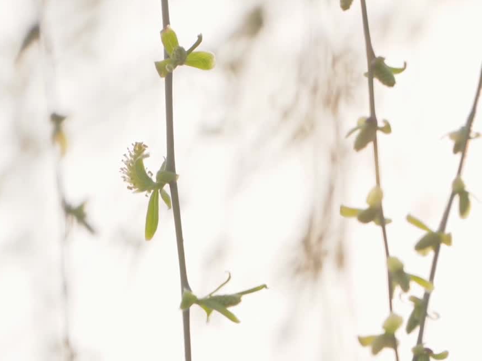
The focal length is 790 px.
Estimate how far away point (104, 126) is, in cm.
26.7
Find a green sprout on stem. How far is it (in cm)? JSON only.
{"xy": [147, 184], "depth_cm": 19.5}
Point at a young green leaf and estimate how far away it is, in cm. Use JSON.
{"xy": [218, 300], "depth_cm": 19.4}
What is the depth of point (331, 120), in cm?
28.2
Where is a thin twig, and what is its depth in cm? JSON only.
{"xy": [60, 182], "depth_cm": 26.4}
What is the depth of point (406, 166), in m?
0.29
